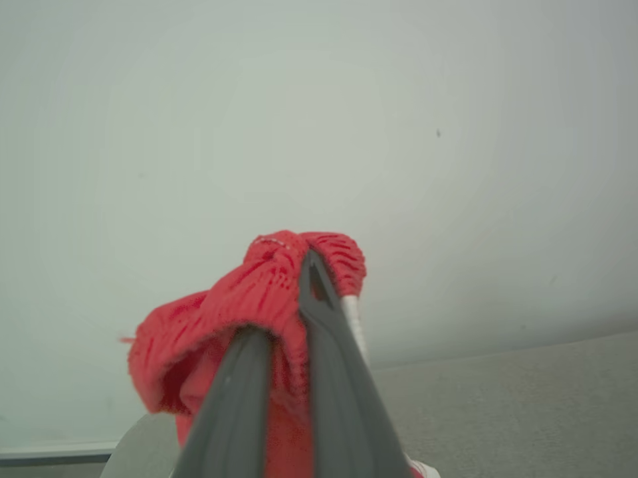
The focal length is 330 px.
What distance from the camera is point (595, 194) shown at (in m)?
0.45

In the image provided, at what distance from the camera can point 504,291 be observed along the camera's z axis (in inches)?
19.70

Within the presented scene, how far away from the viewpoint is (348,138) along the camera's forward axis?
39.1cm

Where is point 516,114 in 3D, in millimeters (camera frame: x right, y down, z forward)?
(228, -145, 400)

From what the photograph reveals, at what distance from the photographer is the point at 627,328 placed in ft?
1.83

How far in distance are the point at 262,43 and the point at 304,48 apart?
0.150 ft

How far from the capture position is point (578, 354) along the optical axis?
15.95 inches

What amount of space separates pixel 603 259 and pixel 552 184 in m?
0.16

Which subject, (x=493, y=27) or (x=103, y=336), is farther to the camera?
(x=103, y=336)

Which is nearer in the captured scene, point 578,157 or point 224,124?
point 224,124

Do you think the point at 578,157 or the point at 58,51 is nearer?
the point at 58,51

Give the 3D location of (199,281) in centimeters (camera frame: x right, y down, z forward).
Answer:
(-17.3, 6.1, 44.6)

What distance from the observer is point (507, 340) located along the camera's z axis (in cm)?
54.2

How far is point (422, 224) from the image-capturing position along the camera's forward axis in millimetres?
442

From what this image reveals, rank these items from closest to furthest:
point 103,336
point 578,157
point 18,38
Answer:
point 18,38 < point 578,157 < point 103,336

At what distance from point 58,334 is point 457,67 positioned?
66.7cm

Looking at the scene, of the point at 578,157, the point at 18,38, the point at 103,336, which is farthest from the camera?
the point at 103,336

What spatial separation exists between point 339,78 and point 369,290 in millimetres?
281

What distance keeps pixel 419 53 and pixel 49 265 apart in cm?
54.8

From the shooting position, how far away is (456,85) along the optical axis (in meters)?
0.38

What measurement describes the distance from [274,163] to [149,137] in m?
0.15

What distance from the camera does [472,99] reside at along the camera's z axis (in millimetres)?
389

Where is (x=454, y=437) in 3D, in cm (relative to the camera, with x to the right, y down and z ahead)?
(13.1, 19.4, 31.5)
